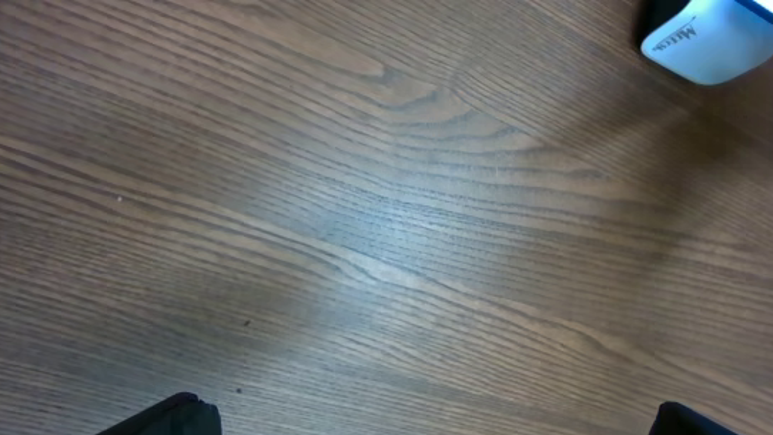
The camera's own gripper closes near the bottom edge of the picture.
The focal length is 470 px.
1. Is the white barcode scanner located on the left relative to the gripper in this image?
nope
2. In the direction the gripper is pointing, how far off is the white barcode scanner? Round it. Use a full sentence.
Depth-wise, along the approach, the white barcode scanner lies in front of the fingers by 12 in.
